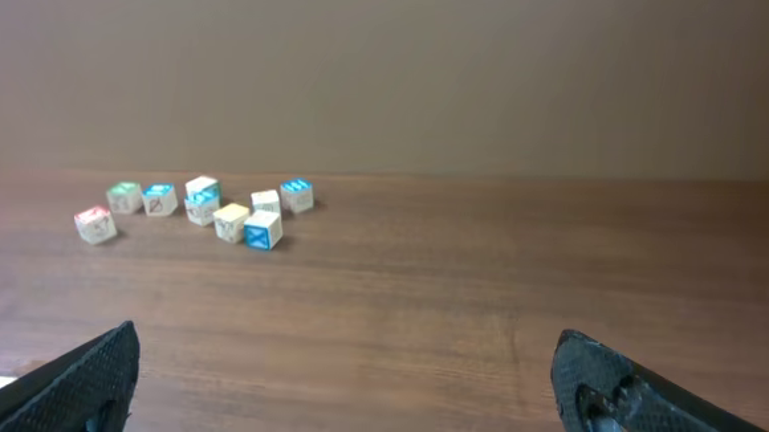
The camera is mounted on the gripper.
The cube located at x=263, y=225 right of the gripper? no
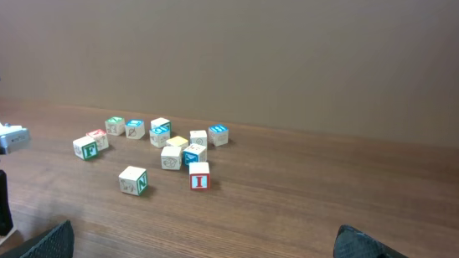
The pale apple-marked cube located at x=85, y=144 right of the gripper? no
